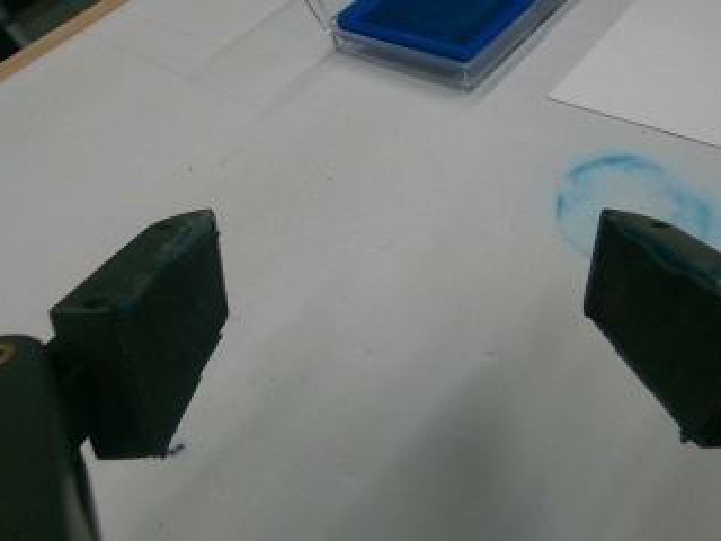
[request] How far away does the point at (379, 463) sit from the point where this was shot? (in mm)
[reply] Roughly 132 millimeters
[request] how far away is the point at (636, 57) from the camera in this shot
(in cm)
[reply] Roughly 19.8 centimeters
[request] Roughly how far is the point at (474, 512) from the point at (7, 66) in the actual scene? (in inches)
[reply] Roughly 19.2 inches
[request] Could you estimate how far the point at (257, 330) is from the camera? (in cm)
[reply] Roughly 16.9 centimeters
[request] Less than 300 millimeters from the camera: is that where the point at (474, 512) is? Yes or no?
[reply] Yes
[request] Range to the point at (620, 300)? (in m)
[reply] Roughly 0.091 meters
